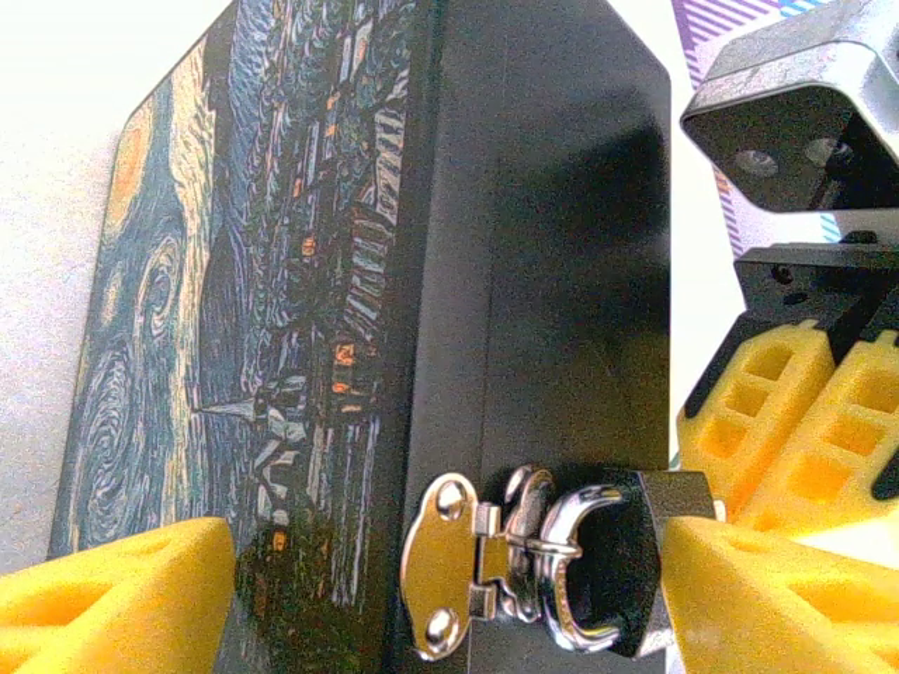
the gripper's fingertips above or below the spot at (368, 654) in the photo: Above
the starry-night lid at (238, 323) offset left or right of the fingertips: 4.1 centimetres to the left
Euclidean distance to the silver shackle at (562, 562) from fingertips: 2.0 centimetres
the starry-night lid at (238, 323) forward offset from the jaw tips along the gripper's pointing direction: 3.1 centimetres
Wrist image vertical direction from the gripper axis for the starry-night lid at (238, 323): Up
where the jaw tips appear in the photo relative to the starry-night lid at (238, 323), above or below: Below
